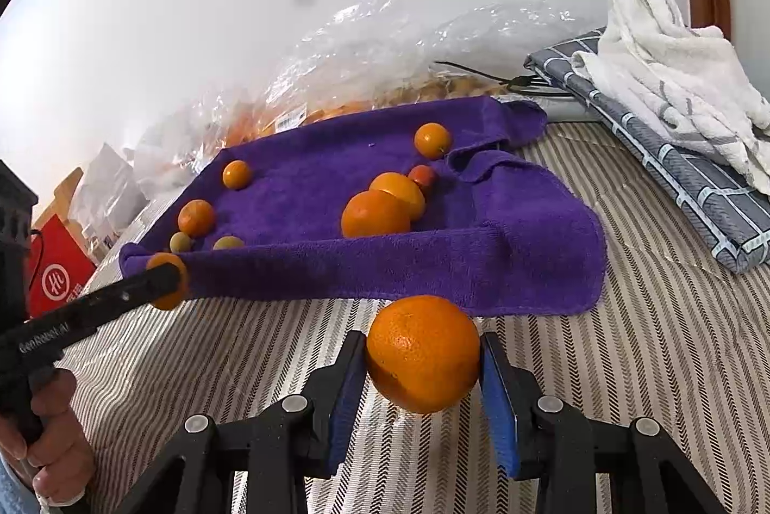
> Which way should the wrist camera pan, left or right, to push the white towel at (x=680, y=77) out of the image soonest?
left
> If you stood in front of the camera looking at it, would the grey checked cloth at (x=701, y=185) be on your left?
yes
